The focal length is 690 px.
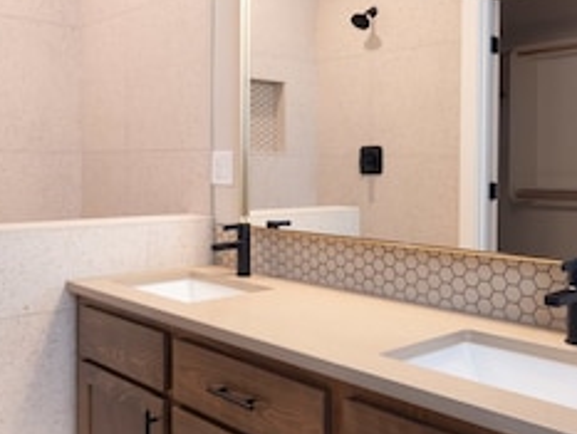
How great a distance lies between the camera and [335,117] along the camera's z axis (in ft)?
6.48

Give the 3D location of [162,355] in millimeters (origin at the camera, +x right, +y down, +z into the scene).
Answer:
(-316, 342, 1703)

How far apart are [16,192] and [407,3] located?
1.90m

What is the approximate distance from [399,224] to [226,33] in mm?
965

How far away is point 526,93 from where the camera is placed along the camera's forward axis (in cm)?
154

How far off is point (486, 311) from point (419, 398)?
0.58 meters

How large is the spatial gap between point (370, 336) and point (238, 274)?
82 centimetres

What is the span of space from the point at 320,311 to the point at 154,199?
117 centimetres

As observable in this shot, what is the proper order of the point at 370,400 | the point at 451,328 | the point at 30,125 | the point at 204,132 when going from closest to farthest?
the point at 370,400
the point at 451,328
the point at 204,132
the point at 30,125

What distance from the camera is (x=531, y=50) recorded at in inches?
60.0

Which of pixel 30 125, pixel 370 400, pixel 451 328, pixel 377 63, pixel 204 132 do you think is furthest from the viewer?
pixel 30 125

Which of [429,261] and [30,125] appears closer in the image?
[429,261]

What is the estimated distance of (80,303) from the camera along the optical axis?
207 cm

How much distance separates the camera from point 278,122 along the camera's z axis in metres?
2.16

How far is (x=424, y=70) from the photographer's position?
1732 millimetres

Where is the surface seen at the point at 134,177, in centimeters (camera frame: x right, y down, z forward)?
(-62, -16, 275)

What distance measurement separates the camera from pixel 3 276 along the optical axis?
1.97 m

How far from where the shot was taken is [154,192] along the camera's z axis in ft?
8.68

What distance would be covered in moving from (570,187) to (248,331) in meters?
0.74

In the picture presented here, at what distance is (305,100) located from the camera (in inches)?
81.6

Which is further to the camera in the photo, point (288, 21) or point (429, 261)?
point (288, 21)

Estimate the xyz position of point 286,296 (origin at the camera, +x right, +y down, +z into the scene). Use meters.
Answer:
(-0.01, 0.21, 1.89)
